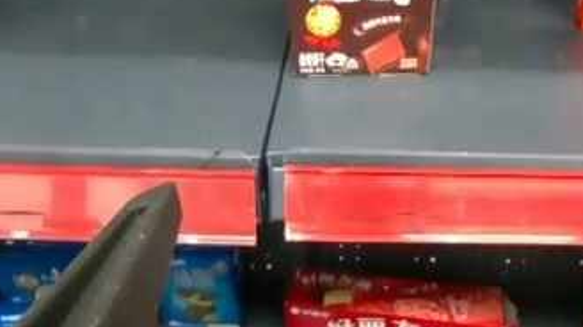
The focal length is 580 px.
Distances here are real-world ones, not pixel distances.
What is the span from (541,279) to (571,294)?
0.130ft

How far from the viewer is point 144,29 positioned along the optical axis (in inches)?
16.85

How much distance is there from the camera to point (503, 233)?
277 mm

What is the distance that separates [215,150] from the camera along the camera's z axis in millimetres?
292

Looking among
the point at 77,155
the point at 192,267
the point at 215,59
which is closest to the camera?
the point at 77,155

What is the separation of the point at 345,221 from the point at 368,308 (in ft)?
1.015

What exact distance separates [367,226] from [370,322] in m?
0.315

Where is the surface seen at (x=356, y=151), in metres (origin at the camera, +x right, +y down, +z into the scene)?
(0.032, -0.005, 0.284)

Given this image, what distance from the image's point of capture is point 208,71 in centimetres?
36.8

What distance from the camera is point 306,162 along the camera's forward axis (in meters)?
0.288

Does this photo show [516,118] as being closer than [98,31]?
Yes

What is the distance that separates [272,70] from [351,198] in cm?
12.1

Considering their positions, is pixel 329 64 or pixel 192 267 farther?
pixel 192 267

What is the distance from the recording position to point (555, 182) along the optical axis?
27.2cm

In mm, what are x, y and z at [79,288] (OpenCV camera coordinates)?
(-33, 20, 93)

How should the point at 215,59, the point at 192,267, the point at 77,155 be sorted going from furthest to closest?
the point at 192,267 → the point at 215,59 → the point at 77,155

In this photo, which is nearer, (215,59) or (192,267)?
(215,59)

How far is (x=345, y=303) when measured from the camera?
57.4 cm

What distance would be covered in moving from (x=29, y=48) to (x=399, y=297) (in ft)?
1.251

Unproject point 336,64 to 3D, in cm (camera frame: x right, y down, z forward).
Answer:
(2.8, -5.7, 35.0)

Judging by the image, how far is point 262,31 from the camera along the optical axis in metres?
0.422

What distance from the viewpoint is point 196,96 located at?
341mm

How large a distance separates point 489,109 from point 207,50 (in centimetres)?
18.7
